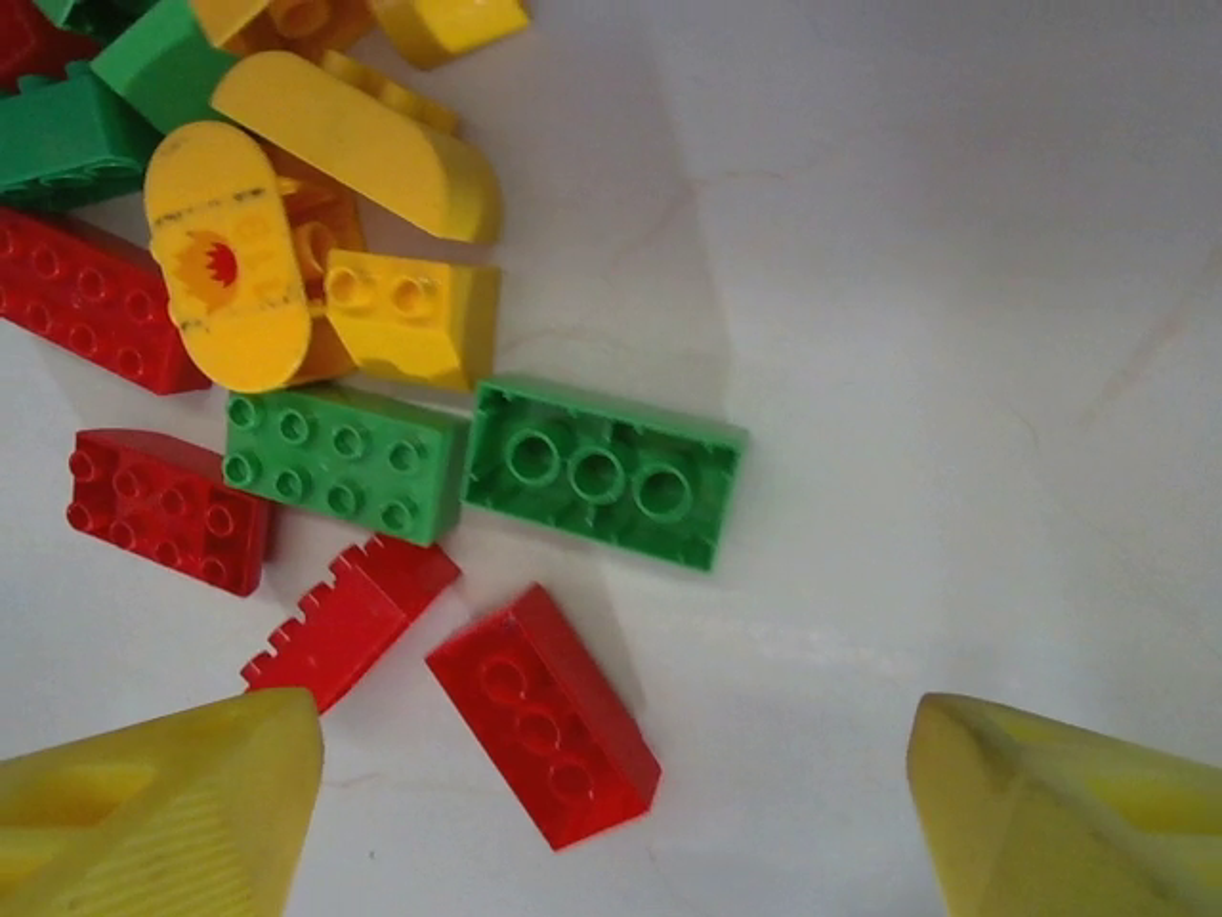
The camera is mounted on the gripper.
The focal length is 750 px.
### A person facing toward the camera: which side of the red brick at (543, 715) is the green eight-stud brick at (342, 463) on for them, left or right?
Right

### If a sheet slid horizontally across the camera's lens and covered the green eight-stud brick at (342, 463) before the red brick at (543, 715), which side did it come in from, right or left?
Left

